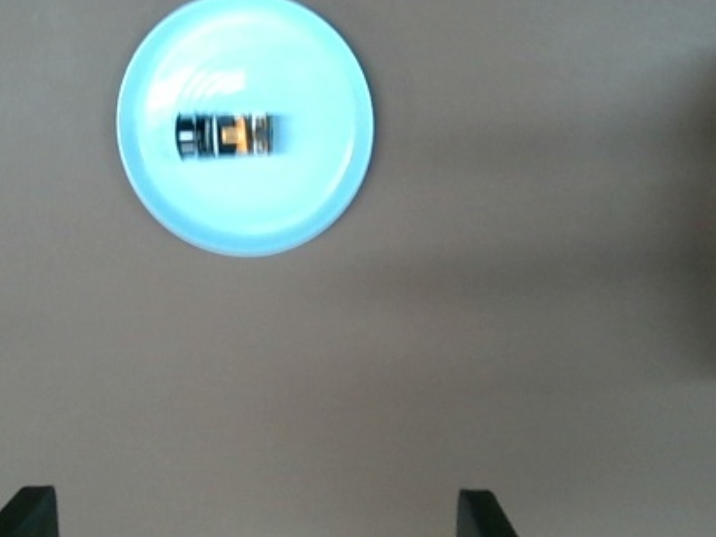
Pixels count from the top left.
Input: Measure the straight-line distance from the orange switch located at (226, 135) to the light blue plate located at (259, 209). Answer in mm. Number only.
Output: 64
Input: Measure the straight-line distance from pixel (685, 144) to pixel (212, 4). Answer in mm. Number only.
Output: 359
Input: Measure the straight-line distance from pixel (694, 60) to pixel (386, 161). Answer in mm. Number only.
Output: 232
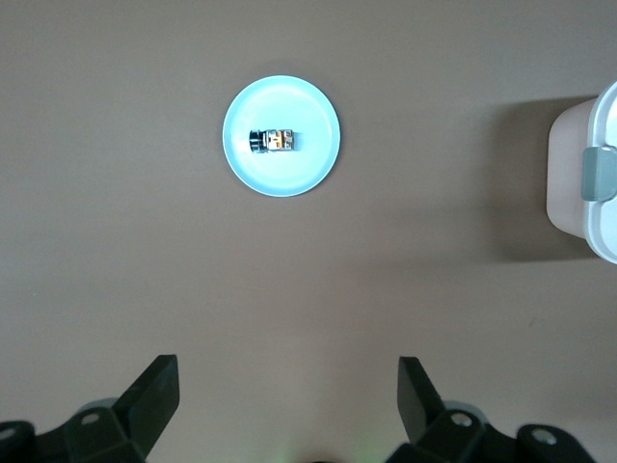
Input: Measure the straight-line distance from pixel (469, 264) to pixel (492, 113). Answer in mm. Number only.
Output: 246
Input: Measure the straight-line distance from the pale blue plate located at (313, 106) to the orange switch located at (275, 141). Answer in mm. Number only.
Output: 82
Input: Measure the straight-line distance from pixel (141, 282) to pixel (543, 285). Answer in mm. Number only.
Output: 691
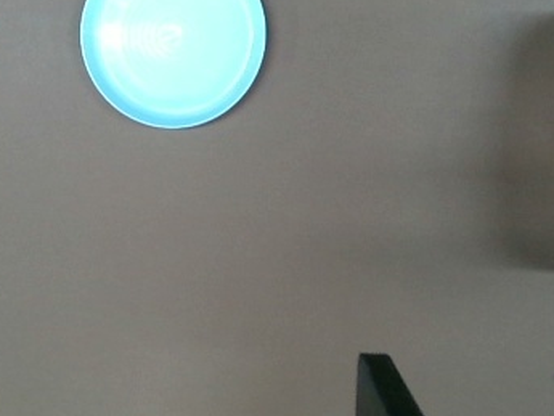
Input: Measure the straight-line distance from the empty light-blue plate located at (174, 34) to pixel (29, 344). Answer in mm. Number only.
Output: 371
Input: Measure the straight-line distance from pixel (111, 93) to pixel (373, 77). Answer in mm. Number only.
Output: 264
Input: Measure the straight-line distance from pixel (185, 378) to pixel (175, 227). Answer in mm. Number only.
Output: 166
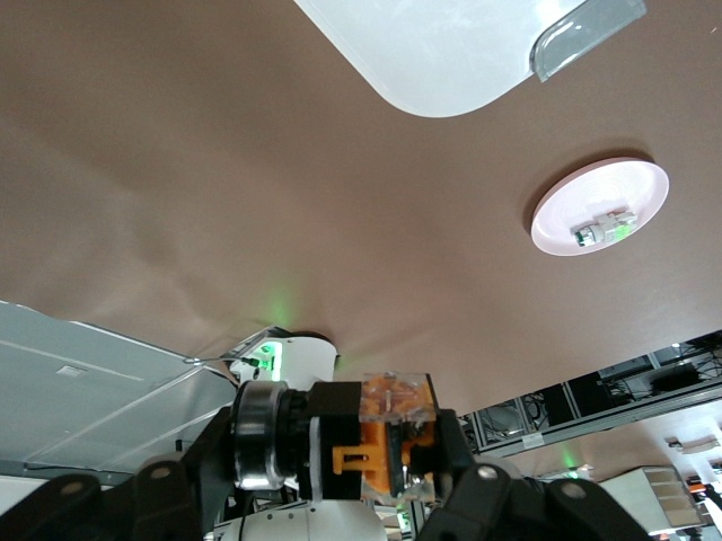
Input: Measure the straight-line distance from pixel (266, 276) to the orange switch located at (388, 445). Answer in mm. Number only.
Output: 558
Input: Measure the straight-line distance from pixel (656, 175) to pixel (218, 182). Answer in mm. Number only.
Output: 550
Input: Measure the straight-line distance from pixel (299, 20) to pixel (186, 117). Answer in mm. Number only.
Output: 151
